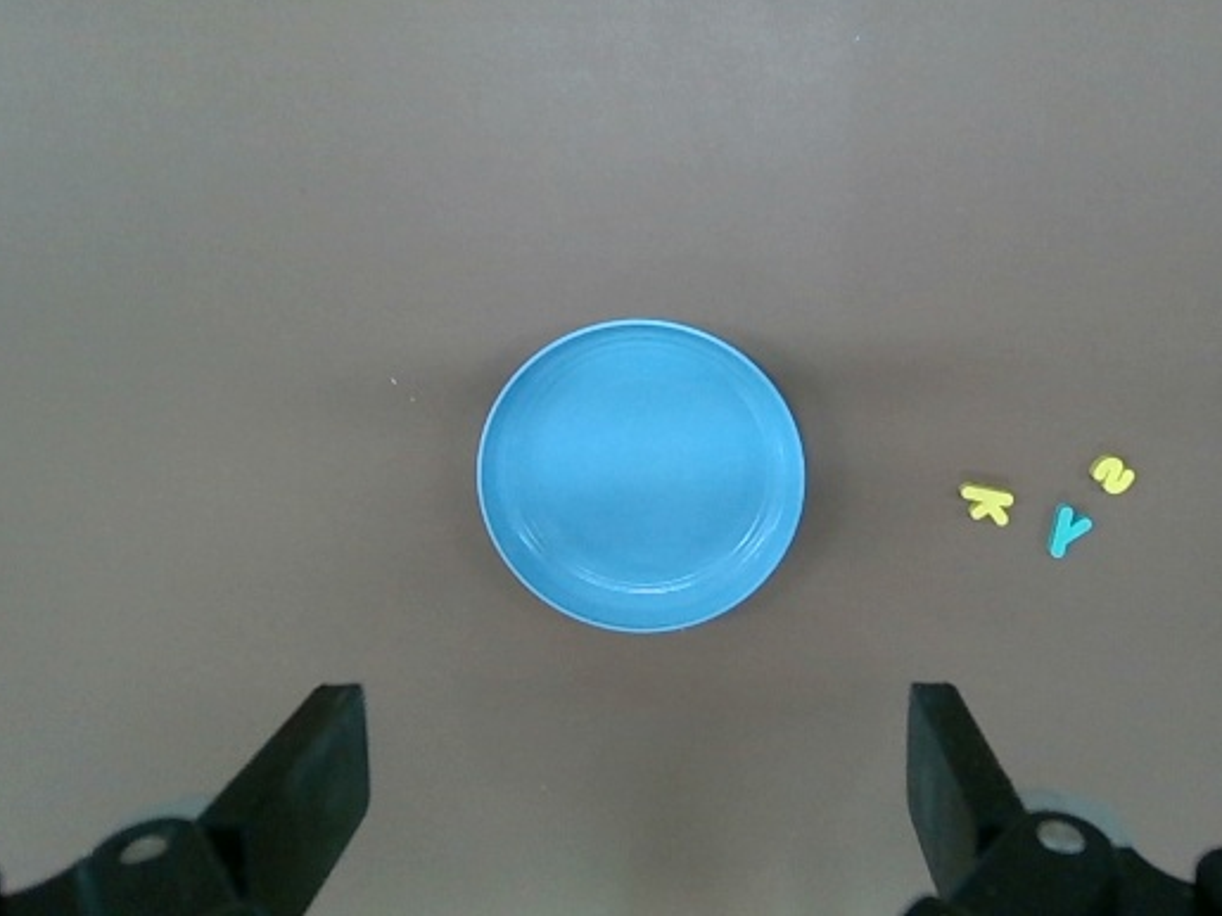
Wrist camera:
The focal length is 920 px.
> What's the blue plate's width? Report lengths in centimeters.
Around 19.7 cm
